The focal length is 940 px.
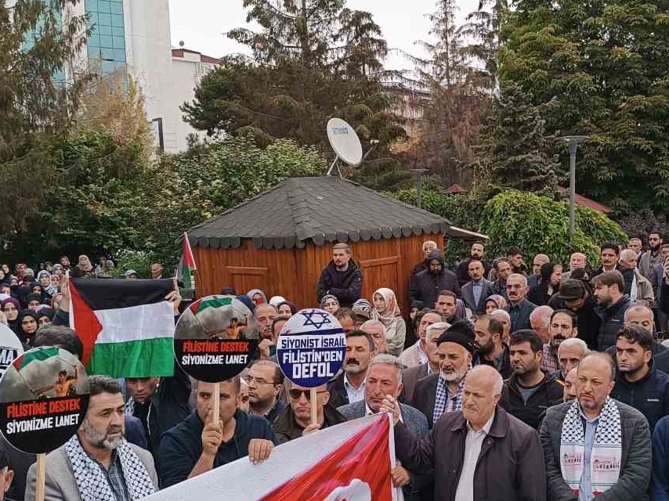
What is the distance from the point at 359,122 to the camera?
41.1 metres

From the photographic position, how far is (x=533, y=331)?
6.28 m

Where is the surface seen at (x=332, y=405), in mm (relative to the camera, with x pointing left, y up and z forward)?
(12, -1027, 6174)

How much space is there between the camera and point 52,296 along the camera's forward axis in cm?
1735

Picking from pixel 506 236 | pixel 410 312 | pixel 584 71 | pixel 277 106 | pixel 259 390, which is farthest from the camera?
pixel 277 106

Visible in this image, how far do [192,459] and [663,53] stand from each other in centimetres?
2961

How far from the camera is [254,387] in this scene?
6005 millimetres

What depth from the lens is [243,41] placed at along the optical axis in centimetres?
4286

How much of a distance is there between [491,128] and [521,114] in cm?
126

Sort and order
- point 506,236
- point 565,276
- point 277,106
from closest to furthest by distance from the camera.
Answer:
point 565,276 → point 506,236 → point 277,106

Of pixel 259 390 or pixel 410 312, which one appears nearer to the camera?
pixel 259 390

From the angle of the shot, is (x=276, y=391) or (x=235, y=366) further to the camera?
(x=276, y=391)

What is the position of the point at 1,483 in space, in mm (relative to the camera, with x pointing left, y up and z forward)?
(1401, -986, 4050)

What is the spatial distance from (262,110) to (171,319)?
35.1 meters

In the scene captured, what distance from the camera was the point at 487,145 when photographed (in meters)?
31.5

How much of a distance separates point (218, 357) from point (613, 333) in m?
4.83

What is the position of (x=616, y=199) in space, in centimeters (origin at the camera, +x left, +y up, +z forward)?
(-960, 176, 3139)

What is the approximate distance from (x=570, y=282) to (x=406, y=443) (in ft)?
13.6

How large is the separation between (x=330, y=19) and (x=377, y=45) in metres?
2.37

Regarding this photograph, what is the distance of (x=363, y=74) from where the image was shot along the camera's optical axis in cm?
4295

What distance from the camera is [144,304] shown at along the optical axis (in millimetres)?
7335

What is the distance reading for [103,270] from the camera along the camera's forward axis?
85.3ft
